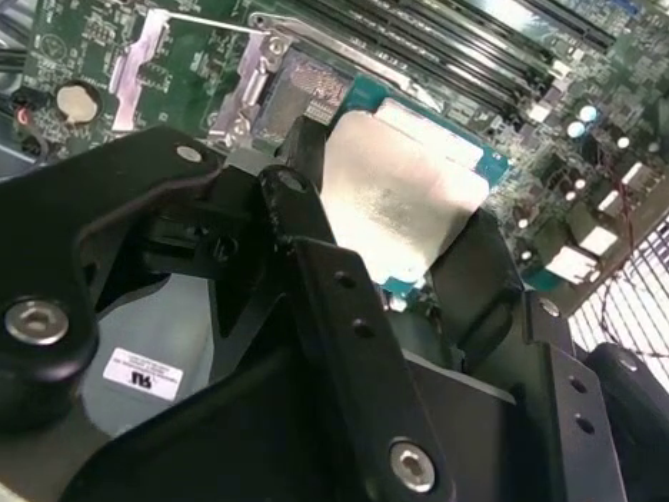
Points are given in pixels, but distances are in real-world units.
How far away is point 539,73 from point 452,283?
0.165m

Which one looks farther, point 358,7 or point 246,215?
point 358,7

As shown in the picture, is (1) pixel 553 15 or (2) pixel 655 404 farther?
(1) pixel 553 15

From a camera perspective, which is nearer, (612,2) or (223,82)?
(612,2)

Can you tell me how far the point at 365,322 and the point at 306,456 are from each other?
0.066 feet

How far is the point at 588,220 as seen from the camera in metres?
0.288

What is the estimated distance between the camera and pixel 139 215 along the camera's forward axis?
90 mm

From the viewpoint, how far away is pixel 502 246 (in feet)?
0.453

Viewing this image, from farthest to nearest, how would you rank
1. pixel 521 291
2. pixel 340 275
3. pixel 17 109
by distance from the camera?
pixel 17 109 → pixel 521 291 → pixel 340 275

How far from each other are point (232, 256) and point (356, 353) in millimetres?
44

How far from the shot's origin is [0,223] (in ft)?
0.233

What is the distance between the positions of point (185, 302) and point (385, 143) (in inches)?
6.92

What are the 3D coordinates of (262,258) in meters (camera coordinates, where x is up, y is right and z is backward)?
(-0.001, -0.013, -0.104)

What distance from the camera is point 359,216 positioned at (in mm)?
140

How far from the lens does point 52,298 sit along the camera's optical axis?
6.5 centimetres

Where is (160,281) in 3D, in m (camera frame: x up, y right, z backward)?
(-0.005, -0.031, -0.104)

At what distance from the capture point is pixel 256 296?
0.101m

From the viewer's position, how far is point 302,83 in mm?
272

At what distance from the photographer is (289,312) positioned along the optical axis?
86 mm

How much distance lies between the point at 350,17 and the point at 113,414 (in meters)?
0.195

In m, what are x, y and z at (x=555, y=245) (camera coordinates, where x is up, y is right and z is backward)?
(0.003, 0.117, -0.296)

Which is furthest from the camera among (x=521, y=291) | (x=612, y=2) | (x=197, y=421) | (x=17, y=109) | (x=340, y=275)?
(x=17, y=109)

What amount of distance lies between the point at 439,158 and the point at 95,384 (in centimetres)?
16.6
